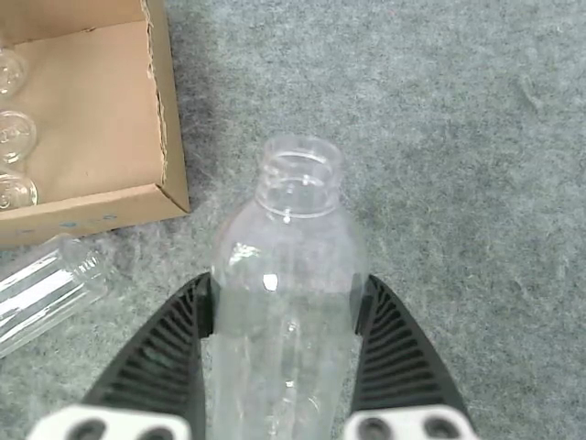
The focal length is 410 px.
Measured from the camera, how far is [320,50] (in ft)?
0.873

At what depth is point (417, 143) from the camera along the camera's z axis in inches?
9.81

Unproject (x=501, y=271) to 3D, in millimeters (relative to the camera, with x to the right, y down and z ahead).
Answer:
(111, 28, 231)

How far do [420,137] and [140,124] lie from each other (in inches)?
6.92

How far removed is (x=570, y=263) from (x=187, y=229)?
0.723 feet

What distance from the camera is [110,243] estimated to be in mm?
253

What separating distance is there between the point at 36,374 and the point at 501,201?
28.9 cm

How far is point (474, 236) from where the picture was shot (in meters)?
0.236

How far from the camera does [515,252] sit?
0.232 metres

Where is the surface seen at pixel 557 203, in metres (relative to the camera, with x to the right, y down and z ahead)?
(0.146, -0.010, 0.236)

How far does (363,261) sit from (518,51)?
0.532 ft

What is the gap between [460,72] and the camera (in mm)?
256

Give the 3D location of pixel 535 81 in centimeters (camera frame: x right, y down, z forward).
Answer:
(14.2, -8.5, 25.1)

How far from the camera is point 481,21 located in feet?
0.858

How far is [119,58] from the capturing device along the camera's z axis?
0.906ft

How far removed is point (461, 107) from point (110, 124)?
0.220 m

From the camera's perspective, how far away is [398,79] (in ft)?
0.847

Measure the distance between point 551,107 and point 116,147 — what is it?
0.876 ft
